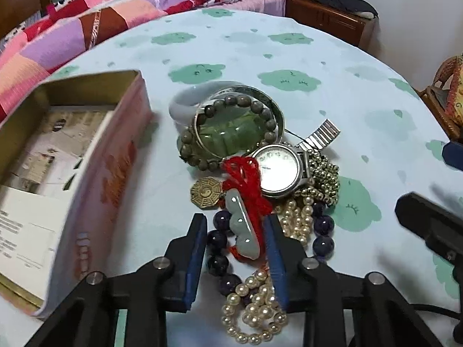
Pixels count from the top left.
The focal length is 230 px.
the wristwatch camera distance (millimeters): 136
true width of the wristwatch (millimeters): 32
